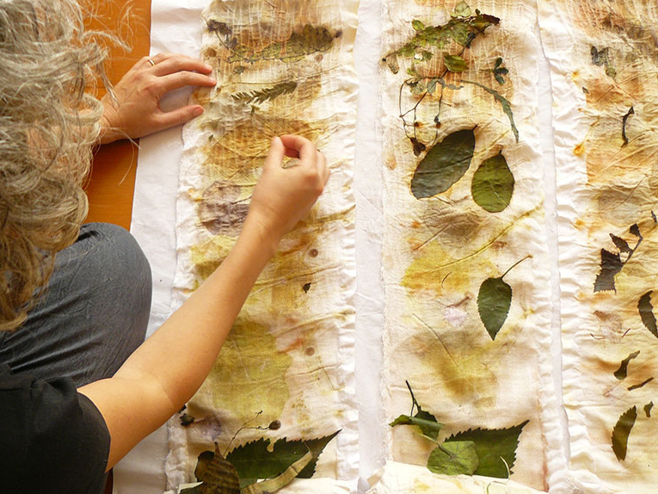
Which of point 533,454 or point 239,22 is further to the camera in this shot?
point 239,22

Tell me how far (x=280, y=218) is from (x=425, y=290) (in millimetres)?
191

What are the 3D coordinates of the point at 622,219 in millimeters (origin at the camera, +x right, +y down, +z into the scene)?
(349, -33, 708)

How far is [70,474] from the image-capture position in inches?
18.8

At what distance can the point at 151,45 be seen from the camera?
84 cm

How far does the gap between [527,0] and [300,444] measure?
623 millimetres

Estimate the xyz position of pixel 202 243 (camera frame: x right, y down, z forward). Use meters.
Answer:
(-0.15, 0.00, 0.74)

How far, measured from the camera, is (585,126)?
0.74 meters

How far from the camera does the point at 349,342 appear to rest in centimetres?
69

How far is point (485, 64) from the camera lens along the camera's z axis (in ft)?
2.50

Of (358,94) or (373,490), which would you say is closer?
(373,490)

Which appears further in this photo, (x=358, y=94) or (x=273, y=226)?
(x=358, y=94)

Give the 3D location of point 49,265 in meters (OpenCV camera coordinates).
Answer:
(-0.23, 0.02, 0.51)

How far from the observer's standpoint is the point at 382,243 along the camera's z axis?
0.72 meters

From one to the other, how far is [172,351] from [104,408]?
0.08m

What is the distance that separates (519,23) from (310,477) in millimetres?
611

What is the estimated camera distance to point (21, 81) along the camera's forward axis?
426 mm

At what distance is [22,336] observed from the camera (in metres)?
0.59

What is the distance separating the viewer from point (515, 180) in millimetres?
728

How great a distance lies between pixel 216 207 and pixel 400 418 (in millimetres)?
333

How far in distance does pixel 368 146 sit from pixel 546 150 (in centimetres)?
22
